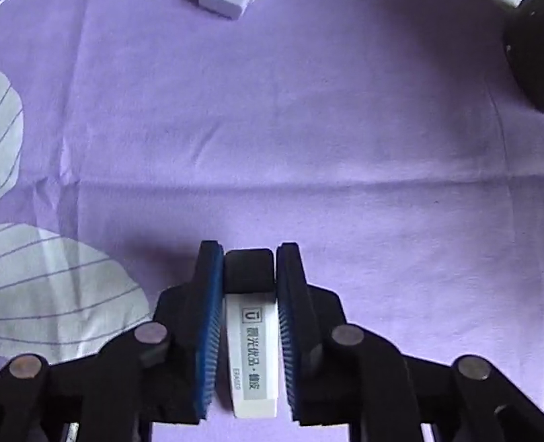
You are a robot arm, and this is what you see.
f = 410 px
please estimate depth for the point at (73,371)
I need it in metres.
That's 0.074 metres.
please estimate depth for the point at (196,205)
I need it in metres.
That's 0.148 metres.
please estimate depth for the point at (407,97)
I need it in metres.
That's 0.171 metres.
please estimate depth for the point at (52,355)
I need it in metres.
That's 0.131 metres.
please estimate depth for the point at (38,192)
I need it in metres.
That's 0.136 metres.
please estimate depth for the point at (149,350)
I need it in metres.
That's 0.078 metres.
